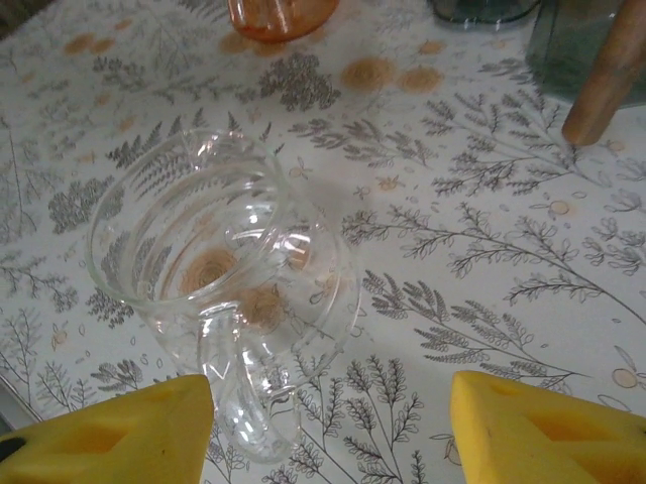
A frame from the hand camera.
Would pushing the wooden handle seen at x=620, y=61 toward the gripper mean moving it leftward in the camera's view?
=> yes
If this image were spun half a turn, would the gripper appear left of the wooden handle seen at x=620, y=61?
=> no
